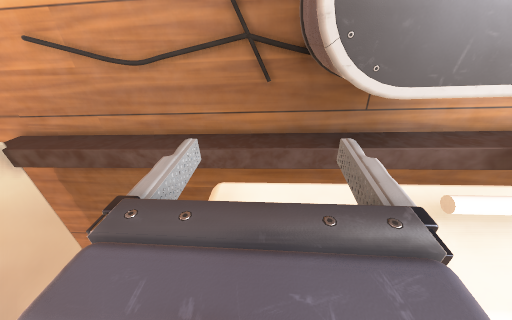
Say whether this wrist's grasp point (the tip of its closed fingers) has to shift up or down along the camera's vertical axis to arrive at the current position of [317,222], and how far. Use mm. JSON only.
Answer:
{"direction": "down", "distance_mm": 29}

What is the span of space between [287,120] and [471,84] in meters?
0.355

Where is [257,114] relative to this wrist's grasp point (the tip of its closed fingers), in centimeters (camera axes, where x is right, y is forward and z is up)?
(-0.4, 39.5, 11.6)

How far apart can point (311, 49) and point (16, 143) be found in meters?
0.852

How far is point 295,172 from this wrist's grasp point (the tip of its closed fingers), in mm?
497

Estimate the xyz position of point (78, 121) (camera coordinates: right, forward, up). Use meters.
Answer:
(-0.534, 0.613, 0.116)

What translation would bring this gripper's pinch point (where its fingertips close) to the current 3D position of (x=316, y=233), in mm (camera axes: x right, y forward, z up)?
(11, -99, -32)

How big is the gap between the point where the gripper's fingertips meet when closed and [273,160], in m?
0.351

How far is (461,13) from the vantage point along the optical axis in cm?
22.3

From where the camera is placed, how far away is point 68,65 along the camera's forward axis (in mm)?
531

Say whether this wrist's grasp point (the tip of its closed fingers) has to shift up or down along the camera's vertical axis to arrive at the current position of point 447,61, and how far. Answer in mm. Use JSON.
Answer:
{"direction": "up", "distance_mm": 111}

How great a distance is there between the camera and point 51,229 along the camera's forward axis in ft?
2.269

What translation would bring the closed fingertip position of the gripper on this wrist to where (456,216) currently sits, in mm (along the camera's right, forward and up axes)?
(190, 39, -64)

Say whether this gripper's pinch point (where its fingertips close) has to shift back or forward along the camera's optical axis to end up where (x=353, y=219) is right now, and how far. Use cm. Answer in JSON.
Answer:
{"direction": "back", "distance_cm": 9.5}

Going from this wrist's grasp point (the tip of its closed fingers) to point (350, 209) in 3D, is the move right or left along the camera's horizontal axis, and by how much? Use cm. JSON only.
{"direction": "right", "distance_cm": 2.5}

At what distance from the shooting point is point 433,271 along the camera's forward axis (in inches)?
2.05

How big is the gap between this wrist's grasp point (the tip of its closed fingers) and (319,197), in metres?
0.110

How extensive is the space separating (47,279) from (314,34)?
1.047 m

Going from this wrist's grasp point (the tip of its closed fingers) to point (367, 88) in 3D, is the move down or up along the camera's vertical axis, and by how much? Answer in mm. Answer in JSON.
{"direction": "up", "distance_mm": 87}

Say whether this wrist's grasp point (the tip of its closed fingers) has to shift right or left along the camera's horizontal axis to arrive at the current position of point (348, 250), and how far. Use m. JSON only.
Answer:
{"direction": "right", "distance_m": 0.018}
